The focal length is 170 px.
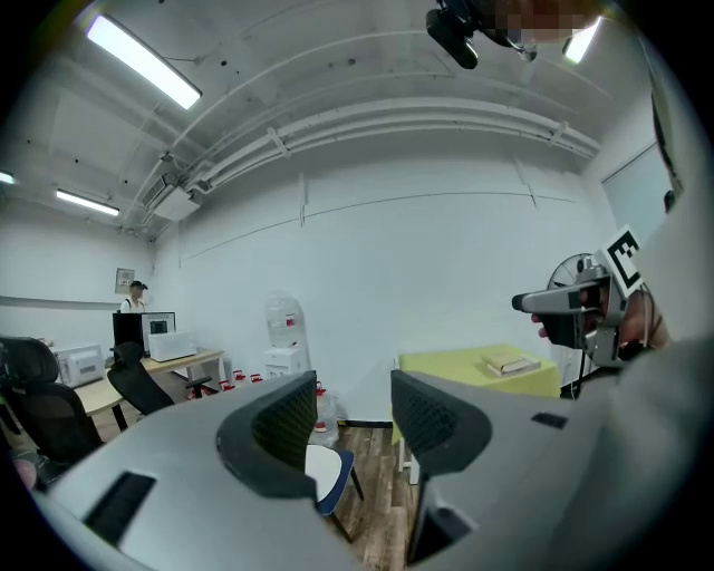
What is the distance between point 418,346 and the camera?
54.55 inches

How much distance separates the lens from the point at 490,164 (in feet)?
4.328

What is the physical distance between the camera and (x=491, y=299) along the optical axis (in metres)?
1.275

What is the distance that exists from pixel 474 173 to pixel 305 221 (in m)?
1.895

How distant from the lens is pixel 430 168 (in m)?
1.468

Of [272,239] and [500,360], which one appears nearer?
[500,360]

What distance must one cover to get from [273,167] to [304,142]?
2.932ft

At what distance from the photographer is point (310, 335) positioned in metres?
1.602

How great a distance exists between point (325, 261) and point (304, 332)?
739 mm

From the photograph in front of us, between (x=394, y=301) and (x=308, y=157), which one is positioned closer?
(x=394, y=301)

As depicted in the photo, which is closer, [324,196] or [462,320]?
[462,320]

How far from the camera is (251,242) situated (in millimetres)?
1870

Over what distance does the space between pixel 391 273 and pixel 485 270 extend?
87.6cm

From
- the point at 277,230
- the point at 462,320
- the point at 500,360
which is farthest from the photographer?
the point at 277,230

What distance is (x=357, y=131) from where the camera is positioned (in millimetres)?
1273

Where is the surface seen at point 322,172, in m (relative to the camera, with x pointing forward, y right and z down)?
(1.739, -0.400, -1.357)

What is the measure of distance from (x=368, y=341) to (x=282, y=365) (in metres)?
0.785

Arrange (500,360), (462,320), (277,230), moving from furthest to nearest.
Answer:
(277,230)
(462,320)
(500,360)

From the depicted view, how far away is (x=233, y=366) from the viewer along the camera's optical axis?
1824 millimetres

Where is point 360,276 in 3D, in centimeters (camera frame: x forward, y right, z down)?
(153.4, 3.6, -10.4)

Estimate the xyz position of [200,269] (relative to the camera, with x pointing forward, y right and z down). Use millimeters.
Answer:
(2114, -2502, -289)

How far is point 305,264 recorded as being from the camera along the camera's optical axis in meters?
1.667

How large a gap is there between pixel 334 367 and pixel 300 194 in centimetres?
190.1
